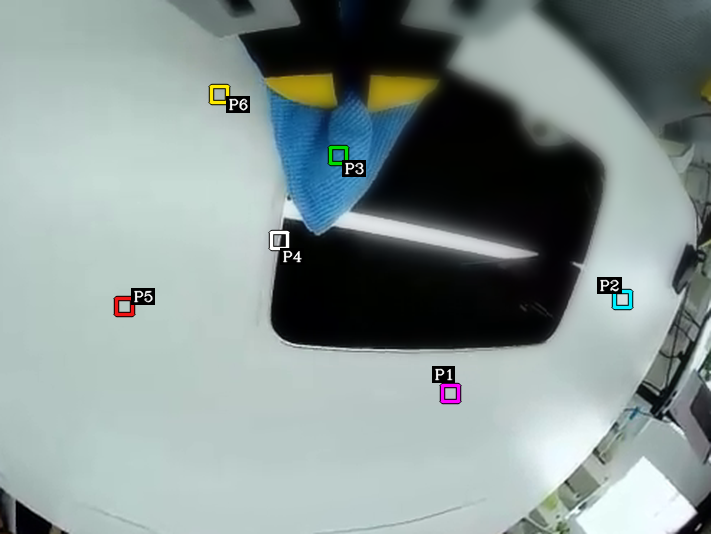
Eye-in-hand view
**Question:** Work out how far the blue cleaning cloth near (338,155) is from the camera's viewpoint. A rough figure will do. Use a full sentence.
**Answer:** Looking through the camera, the blue cleaning cloth near (338,155) is about 100 mm away.

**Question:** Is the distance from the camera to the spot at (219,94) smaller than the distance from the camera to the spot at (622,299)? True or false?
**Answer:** True.

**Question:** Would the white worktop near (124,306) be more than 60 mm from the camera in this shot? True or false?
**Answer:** True.

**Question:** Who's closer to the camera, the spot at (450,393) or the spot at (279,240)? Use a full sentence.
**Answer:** From the camera's viewpoint, the closer of the spot at (450,393) and the spot at (279,240) is the spot at (279,240).

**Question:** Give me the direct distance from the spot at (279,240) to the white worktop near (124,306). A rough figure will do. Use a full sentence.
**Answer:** A straight line from the spot at (279,240) to the white worktop near (124,306) would be 102 mm long.

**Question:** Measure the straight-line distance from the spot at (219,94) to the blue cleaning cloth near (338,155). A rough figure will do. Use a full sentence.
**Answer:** A string stretched from the spot at (219,94) to the blue cleaning cloth near (338,155) would measure 69 mm.

